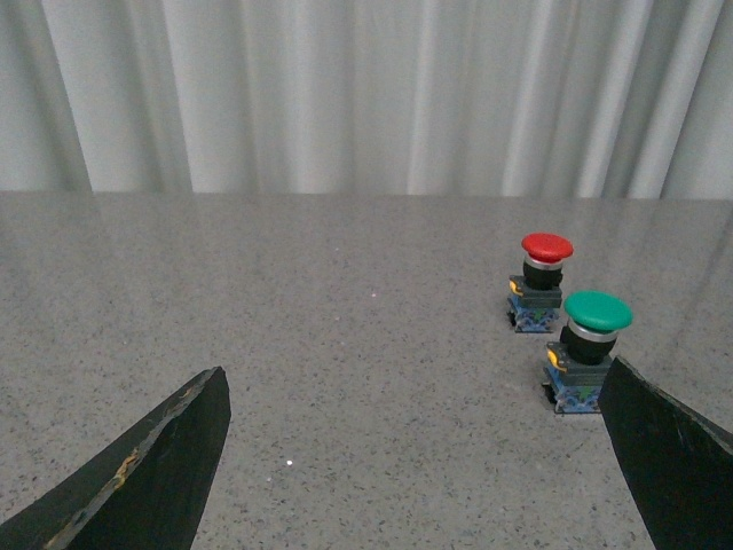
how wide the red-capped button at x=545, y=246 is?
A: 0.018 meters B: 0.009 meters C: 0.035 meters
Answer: C
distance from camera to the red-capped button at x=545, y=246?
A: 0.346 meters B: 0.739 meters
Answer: A
